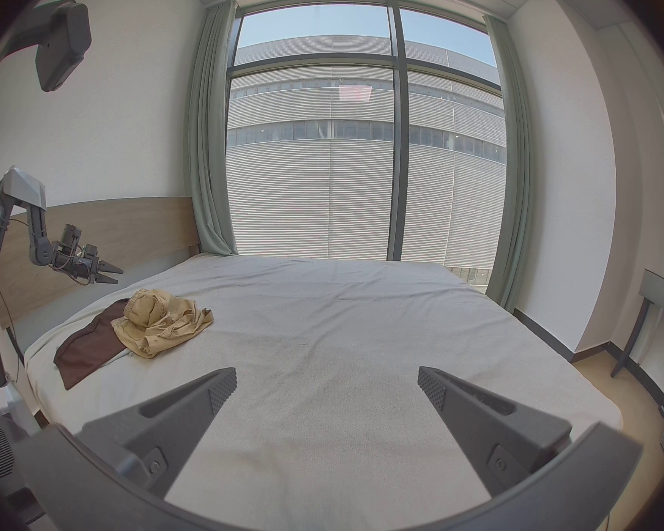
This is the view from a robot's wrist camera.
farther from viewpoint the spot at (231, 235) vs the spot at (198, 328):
the spot at (231, 235)
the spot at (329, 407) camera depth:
331 mm
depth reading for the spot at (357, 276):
1093 mm
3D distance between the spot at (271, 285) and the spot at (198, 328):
428 mm
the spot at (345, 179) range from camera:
1437 mm
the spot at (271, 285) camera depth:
924 mm
